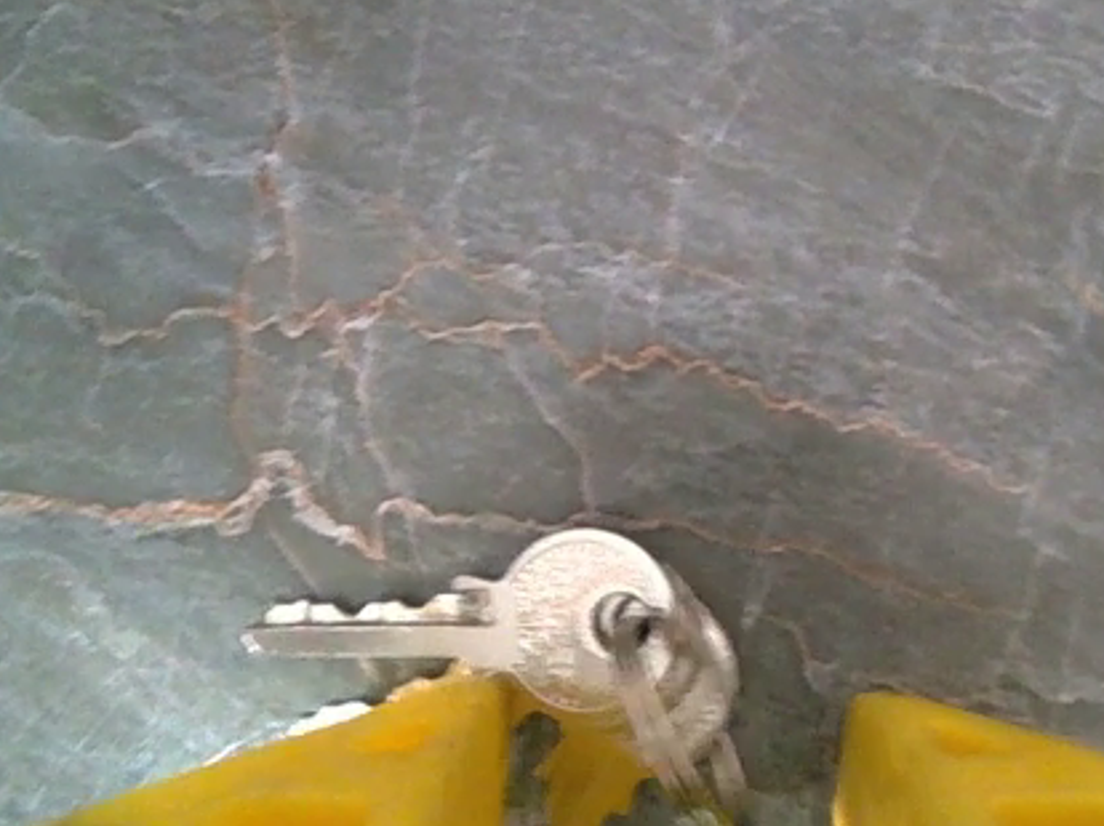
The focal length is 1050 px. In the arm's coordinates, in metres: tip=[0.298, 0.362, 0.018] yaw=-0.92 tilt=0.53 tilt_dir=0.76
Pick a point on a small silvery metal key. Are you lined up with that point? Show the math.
Small silvery metal key: at (518, 624)
Going straight down, the gripper lands at: (684, 734)
Error right in the image ≈ -0.014 m
Error up in the image ≈ 0.010 m
Image right, in the arm's axes = (cos(yaw), sin(yaw)) = (cos(-0.92), sin(-0.92)) = (0.606, -0.796)
Image up, in the arm's axes = (-sin(yaw), cos(yaw)) = (0.796, 0.606)
Move = error right × image right + error up × image up = -0.014 × (0.606, -0.796) + 0.010 × (0.796, 0.606) = (-0.001, 0.017) m
Target = tip + move = (0.298, 0.362) + (-0.001, 0.017) = (0.297, 0.379) m
Distance to move = √((-0.001)² + 0.017²) = 0.017 m
Lined up (within 0.02 m)? 0.017 < 0.02, so yes
